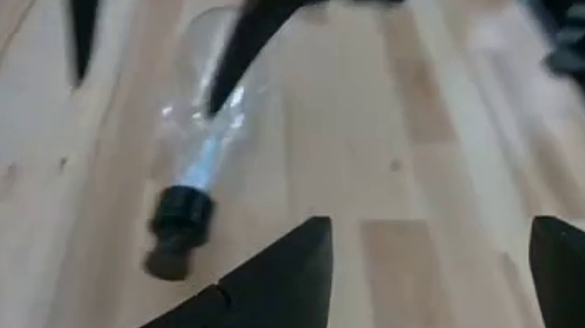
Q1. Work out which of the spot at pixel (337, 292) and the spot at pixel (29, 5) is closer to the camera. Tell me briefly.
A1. Pretty sure it's the spot at pixel (337, 292).

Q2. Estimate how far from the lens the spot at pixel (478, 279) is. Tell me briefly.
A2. Maybe 0.318 m.

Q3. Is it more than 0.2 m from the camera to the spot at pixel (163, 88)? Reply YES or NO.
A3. YES.

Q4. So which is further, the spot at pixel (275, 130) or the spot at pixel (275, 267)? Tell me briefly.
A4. The spot at pixel (275, 130) lies farther out.

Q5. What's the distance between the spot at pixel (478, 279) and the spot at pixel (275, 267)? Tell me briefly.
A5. ~0.268 m

